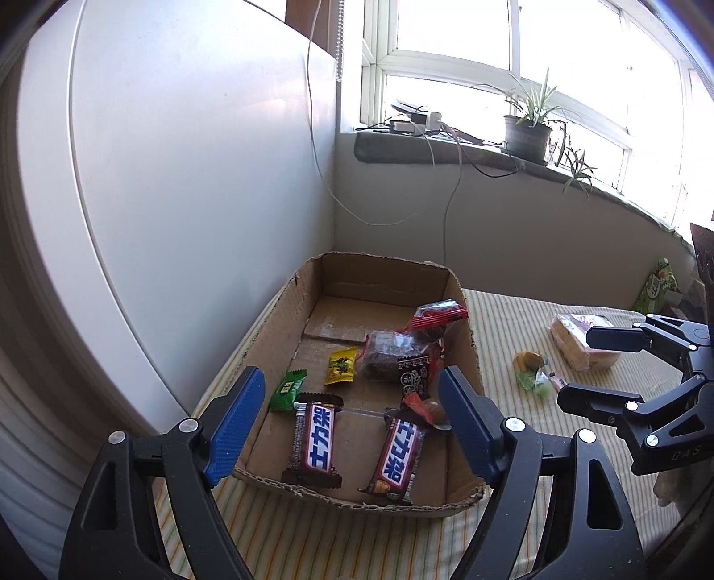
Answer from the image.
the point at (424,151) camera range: 58.0 cm
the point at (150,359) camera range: 17.3 cm
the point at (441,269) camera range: 30.9 cm
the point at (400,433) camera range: 18.2 cm
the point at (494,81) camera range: 91.0 cm
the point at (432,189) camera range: 62.8 cm
